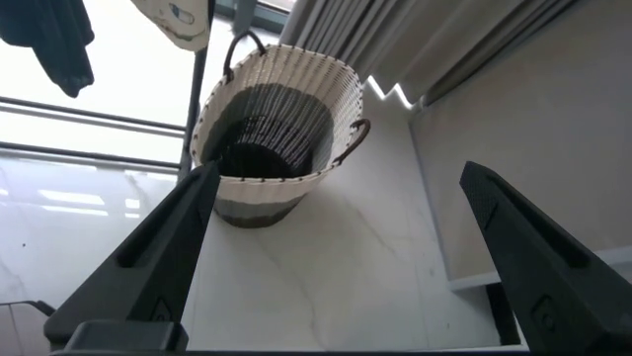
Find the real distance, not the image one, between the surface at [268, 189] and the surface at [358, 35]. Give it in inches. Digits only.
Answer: 32.9
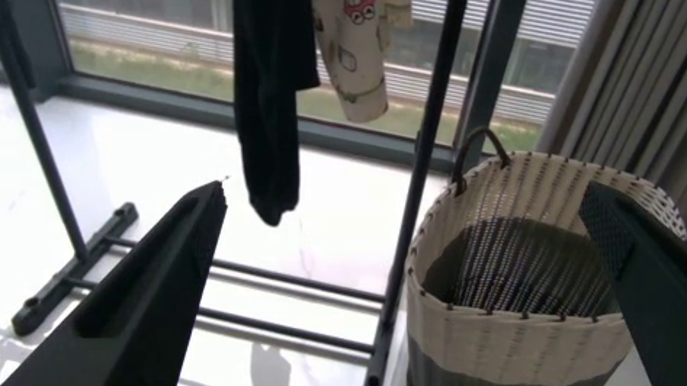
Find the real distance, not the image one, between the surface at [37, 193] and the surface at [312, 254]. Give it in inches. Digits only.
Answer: 30.5
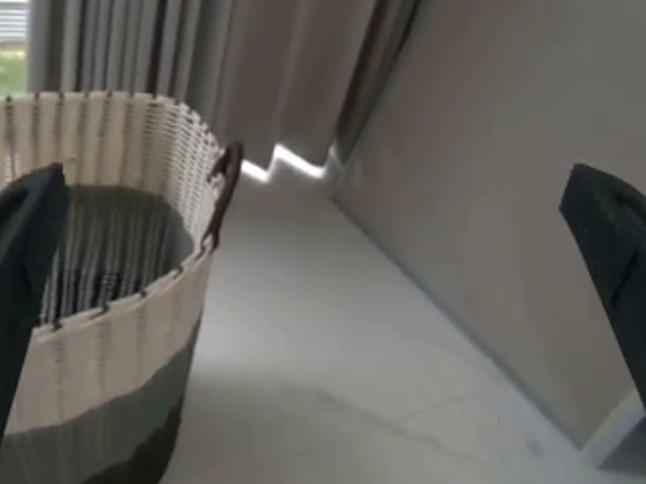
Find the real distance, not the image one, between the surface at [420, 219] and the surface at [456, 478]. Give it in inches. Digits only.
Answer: 21.9
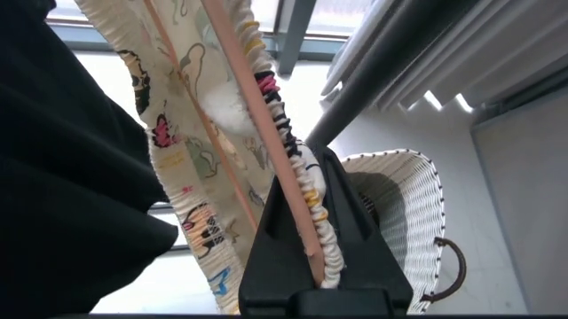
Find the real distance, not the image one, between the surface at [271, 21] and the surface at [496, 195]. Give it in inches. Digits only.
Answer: 47.3
